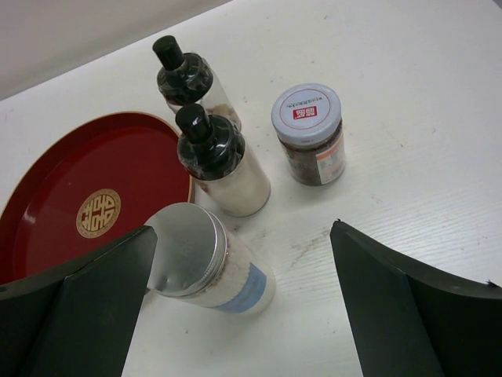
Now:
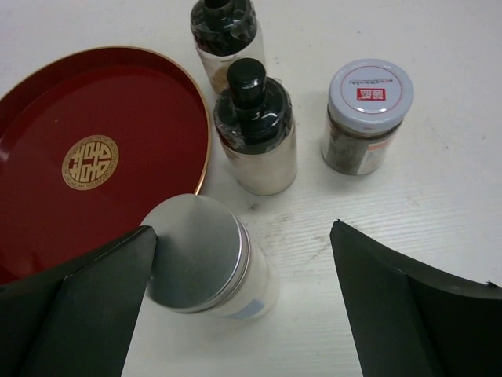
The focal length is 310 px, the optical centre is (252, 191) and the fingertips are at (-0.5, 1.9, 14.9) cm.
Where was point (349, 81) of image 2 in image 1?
[286, 105]
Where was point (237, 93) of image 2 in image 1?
[187, 132]
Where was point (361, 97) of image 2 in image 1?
[297, 117]
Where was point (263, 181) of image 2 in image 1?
[238, 203]
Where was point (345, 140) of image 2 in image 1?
[297, 156]
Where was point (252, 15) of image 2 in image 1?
[205, 68]
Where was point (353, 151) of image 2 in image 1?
[306, 164]
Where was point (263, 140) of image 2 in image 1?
[218, 165]
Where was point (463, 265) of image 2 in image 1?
[432, 250]
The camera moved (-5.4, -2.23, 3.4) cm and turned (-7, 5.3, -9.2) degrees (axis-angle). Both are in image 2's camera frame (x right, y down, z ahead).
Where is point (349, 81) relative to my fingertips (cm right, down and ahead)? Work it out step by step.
Match in image 1: (286, 105)
Lens distortion: small
With the camera's turn undone = (286, 105) rotated by (7, -5.3, 9.2) degrees = (275, 68)
Disparity in x = 275 - 349 = -74 px
Pixels from centre = 275 - 252 = 23 px
Depth = (focal length * move right - pixels from centre * move ahead) / disparity = (310 * (-5.4) - 23 * 3.4) / (-74) = (-1674 - 78.2) / (-74) = -1752.2 / (-74) = 23.7 cm
Right of the camera = (x - centre x) * depth / focal length = (349 - 252) * 23.7 / 310 = 7.4 cm
Down from the camera = (y - centre y) * depth / focal length = (81 - 191) * 23.7 / 310 = -8.4 cm
From the fingertips = (right, down, depth) - fingertips = (7.4, -8.4, 23.7) - (-0.5, 1.9, 14.9) = (7.9, -10.3, 8.8) cm
If I closed now, would that point be between the fingertips? no
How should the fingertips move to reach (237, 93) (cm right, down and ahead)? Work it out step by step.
Match in image 1: (187, 132)
Lens distortion: small
With the camera's turn undone = (187, 132) rotated by (7, -5.3, 9.2) degrees = (168, 77)
Disparity in x = 168 - 237 = -69 px
Pixels from centre = 168 - 252 = -84 px
Depth = (focal length * move right - pixels from centre * move ahead) / disparity = (310 * (-5.4) - (-84) * 3.4) / (-69) = (-1674 - (-285.6)) / (-69) = -1388.4 / (-69) = 20.1 cm
Right of the camera = (x - centre x) * depth / focal length = (237 - 252) * 20.1 / 310 = -1.0 cm
Down from the camera = (y - centre y) * depth / focal length = (93 - 191) * 20.1 / 310 = -6.4 cm
From the fingertips = (right, down, depth) - fingertips = (-1.0, -6.4, 20.1) - (-0.5, 1.9, 14.9) = (-0.5, -8.3, 5.2) cm
If I closed now, would that point be between the fingertips? no
